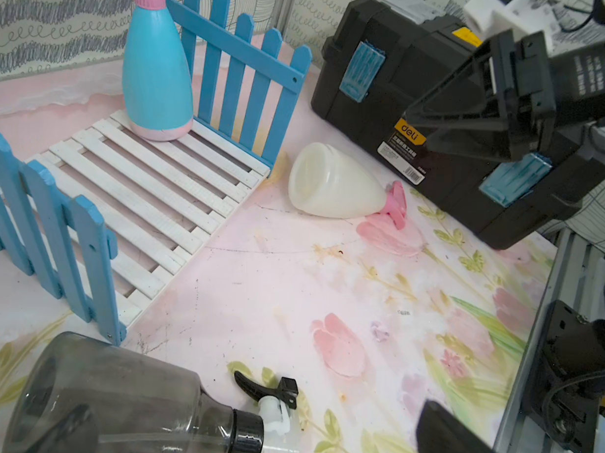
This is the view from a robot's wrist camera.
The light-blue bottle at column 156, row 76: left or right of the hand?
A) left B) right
A
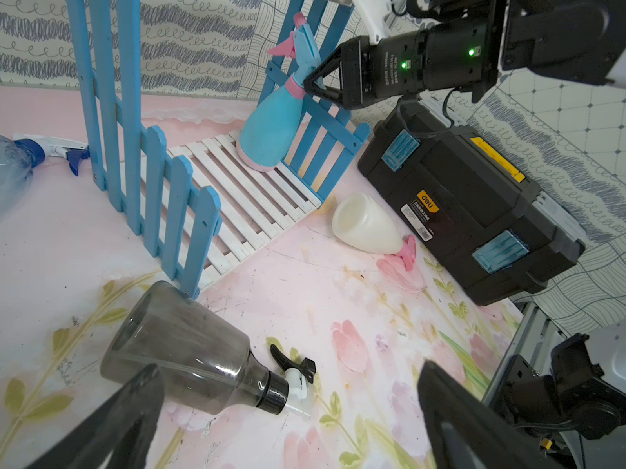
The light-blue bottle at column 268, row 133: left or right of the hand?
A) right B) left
B
